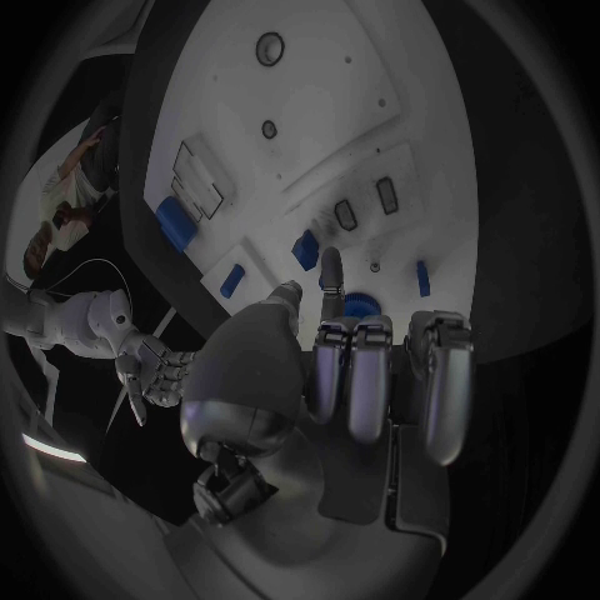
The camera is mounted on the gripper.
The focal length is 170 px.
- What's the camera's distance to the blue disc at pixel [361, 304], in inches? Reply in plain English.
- From the lens, the blue disc at pixel [361, 304] is about 7.5 inches away.
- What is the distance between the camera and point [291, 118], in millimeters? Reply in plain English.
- The distance from the camera to point [291, 118] is 96 millimeters.
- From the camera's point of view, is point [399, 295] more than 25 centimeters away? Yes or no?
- No
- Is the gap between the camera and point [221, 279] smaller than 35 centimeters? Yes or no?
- Yes
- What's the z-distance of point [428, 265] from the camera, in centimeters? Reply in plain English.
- From the lens, point [428, 265] is about 14.0 centimeters away.
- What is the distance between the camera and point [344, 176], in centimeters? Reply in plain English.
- Point [344, 176] has a depth from the camera of 11.4 centimeters.
